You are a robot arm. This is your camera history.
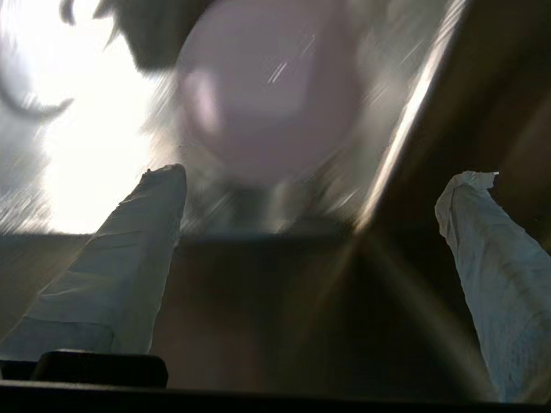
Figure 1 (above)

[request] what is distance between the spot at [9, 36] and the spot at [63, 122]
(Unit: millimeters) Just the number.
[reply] 52
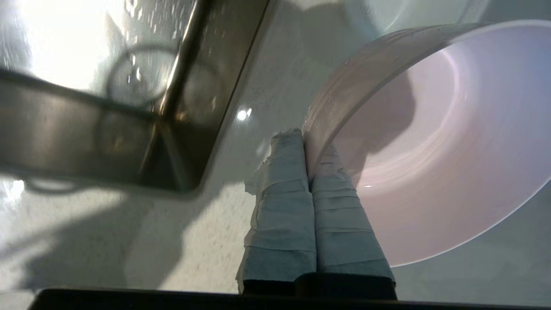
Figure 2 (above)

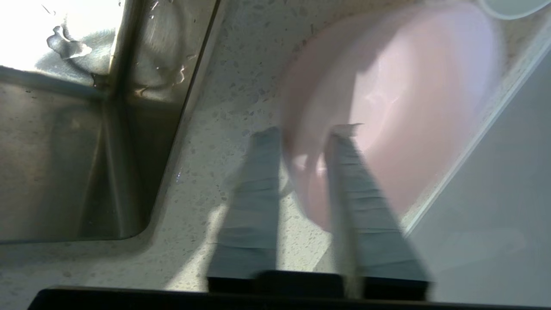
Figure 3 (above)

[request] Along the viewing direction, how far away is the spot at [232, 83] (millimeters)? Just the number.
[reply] 154
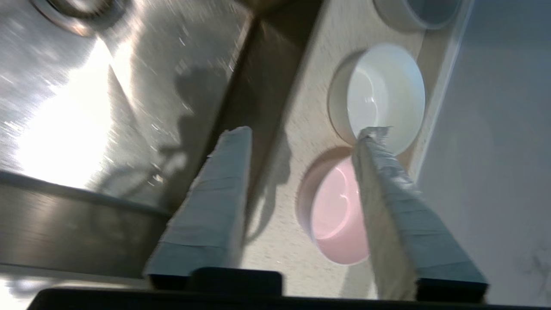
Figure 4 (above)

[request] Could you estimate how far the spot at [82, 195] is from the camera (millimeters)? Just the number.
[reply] 398
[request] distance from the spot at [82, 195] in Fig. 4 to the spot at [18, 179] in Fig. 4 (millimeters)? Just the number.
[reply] 75
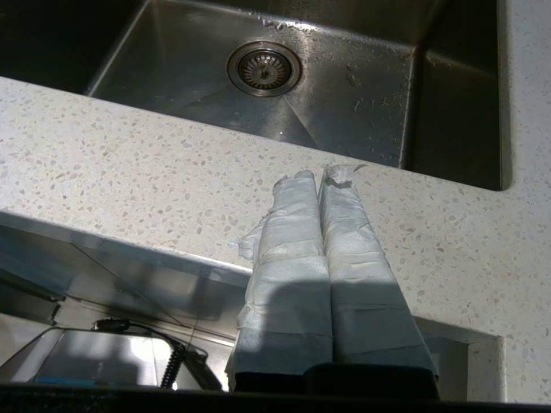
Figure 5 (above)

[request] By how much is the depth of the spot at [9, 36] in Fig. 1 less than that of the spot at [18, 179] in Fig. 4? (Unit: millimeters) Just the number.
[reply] 156
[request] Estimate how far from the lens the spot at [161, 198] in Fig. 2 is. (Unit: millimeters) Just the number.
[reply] 256
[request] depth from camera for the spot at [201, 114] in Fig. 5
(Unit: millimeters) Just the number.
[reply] 551
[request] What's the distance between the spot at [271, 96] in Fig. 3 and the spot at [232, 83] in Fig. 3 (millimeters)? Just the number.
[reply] 26
